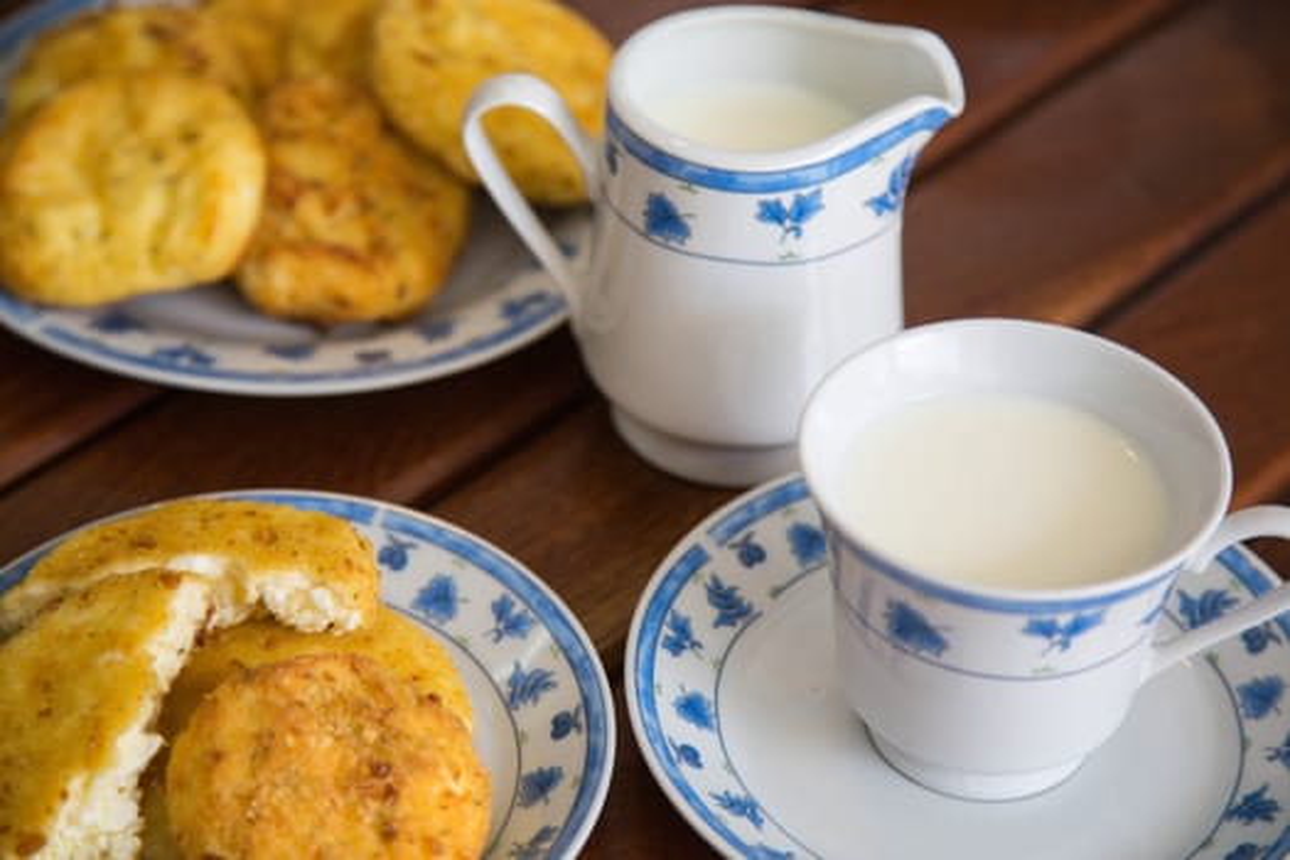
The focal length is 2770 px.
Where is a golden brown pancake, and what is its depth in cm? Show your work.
Location: (347, 212)
Endpoints: (313, 77), (377, 320)
Span in the image = sqrt((377 - 313)^2 + (320 - 77)^2) = 251 px
Real span ≈ 6.3 cm
Distance from the camera = focal length * real span / span in the image = 2770 * 6.3 / 251 = 69.5 cm
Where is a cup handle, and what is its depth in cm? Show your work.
Location: (502, 178)
Endpoints: (504, 74), (573, 310)
Span in the image = sqrt((573 - 504)^2 + (310 - 74)^2) = 246 px
Real span ≈ 5.7 cm
Distance from the camera = focal length * real span / span in the image = 2770 * 5.7 / 246 = 64.2 cm
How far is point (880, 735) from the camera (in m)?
0.570
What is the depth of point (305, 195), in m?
0.693
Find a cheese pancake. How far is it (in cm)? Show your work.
Location: (293, 642)
Endpoints: (185, 667), (450, 657)
Span in the image = sqrt((450 - 185)^2 + (667 - 657)^2) = 265 px
Real span ≈ 5.4 cm
Distance from the camera = focal length * real span / span in the image = 2770 * 5.4 / 265 = 56.4 cm
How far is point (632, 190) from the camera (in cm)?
61.4
